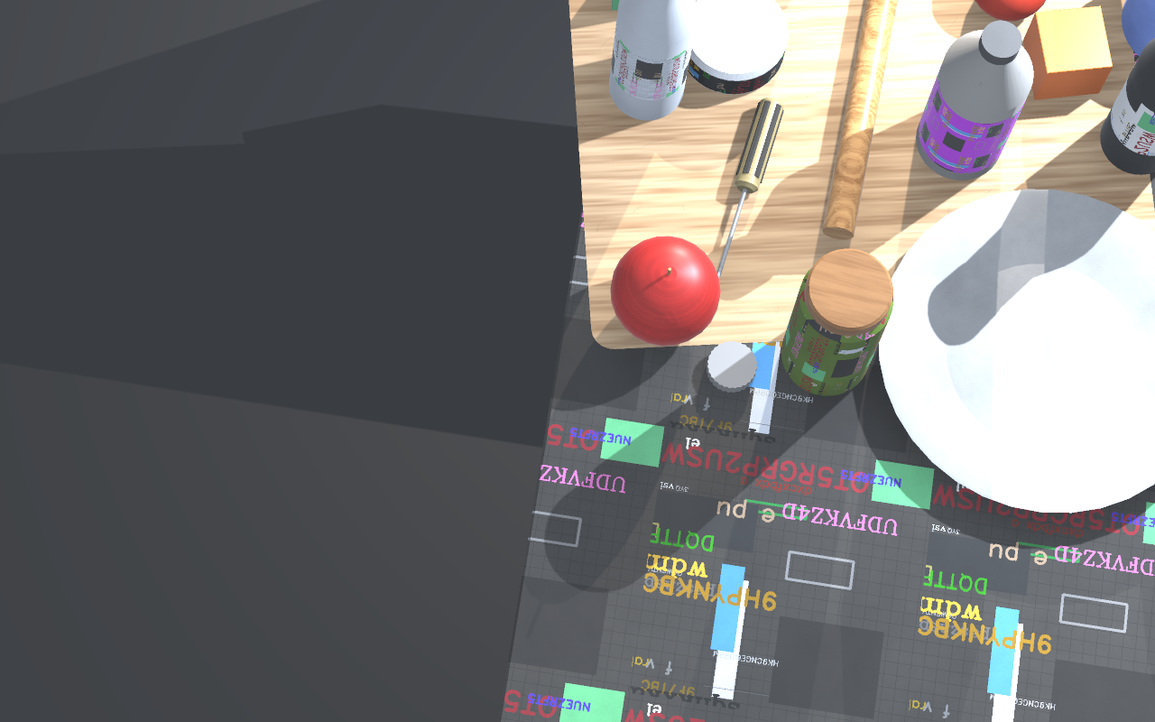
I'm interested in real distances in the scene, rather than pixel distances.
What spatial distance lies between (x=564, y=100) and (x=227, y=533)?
1.932 feet

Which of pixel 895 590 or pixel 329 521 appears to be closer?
pixel 895 590

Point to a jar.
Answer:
[837, 322]

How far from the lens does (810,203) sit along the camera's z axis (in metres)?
2.26

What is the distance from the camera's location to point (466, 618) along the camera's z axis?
9.463 ft

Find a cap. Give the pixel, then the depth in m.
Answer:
(731,366), 2.206 m

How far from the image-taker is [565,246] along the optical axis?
301.4 centimetres

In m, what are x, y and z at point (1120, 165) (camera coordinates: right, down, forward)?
(0.430, -0.155, 2.277)

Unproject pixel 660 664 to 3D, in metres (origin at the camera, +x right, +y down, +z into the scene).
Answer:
(0.062, 0.226, 2.142)

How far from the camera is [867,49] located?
2.28m

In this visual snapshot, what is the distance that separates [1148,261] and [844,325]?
0.31 metres

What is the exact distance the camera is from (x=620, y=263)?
2.18 meters

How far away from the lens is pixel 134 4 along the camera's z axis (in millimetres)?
3083

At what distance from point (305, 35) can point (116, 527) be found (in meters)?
0.57

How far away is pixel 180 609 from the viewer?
2876 mm

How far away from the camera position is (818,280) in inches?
81.87

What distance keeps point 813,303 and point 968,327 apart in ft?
0.68
